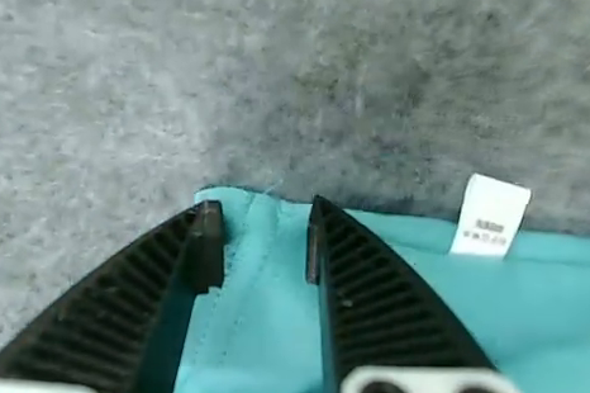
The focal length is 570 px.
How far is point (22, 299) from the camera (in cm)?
14.9
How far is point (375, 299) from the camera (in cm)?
9.5
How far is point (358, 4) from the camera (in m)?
0.115
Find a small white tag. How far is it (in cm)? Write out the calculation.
Location: (490, 216)
Edges: (480, 255), (501, 181)
Size in the image = √((501 − 480)² + (255 − 181)²) = 77 px
Physical size ≈ 1.8 cm
Distance from the camera = focal length × physical size / size in the image = 570 × 1.8 / 77 = 13.3 cm
